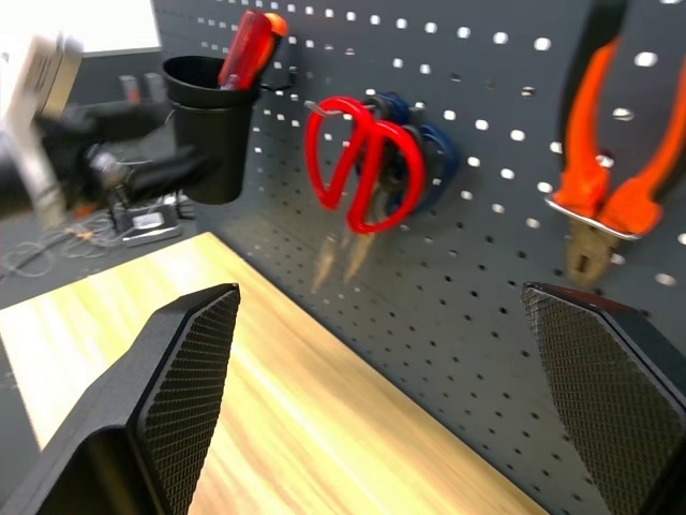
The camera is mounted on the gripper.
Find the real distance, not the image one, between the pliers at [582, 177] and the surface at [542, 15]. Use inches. 3.1
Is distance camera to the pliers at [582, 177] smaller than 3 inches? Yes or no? no
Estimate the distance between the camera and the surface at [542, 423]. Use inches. 11.8
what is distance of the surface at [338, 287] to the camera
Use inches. 17.4
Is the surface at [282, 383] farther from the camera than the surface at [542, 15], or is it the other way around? surface at [282, 383]
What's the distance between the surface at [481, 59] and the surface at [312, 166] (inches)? 5.4
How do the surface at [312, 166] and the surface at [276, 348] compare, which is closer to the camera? surface at [312, 166]
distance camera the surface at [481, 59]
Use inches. 9.1
